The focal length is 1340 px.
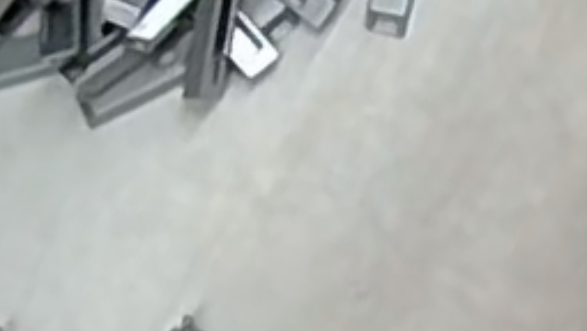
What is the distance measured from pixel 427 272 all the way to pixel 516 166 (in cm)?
2.5

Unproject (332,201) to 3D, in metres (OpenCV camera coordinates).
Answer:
(0.007, 0.006, 0.241)

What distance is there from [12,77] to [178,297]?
0.053 metres

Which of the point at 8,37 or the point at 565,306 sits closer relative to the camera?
the point at 565,306

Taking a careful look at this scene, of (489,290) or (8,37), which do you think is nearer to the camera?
(489,290)

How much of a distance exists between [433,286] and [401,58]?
0.043m

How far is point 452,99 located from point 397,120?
1.1cm

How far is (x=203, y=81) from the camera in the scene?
243 mm

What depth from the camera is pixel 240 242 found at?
0.793 feet

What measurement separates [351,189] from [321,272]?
0.052 ft

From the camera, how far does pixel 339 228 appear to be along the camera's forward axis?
239 mm

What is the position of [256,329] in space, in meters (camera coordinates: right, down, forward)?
(-0.006, 0.029, 0.238)

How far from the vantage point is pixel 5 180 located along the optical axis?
25.2 centimetres

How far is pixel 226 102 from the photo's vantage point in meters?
0.249

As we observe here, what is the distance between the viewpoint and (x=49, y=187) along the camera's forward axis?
250mm

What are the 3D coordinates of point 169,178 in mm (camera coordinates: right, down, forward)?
(-22, 2, 247)

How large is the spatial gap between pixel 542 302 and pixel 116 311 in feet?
0.247

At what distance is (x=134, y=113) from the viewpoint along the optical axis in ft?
0.821

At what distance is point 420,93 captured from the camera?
24.4cm

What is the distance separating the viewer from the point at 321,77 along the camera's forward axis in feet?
0.817
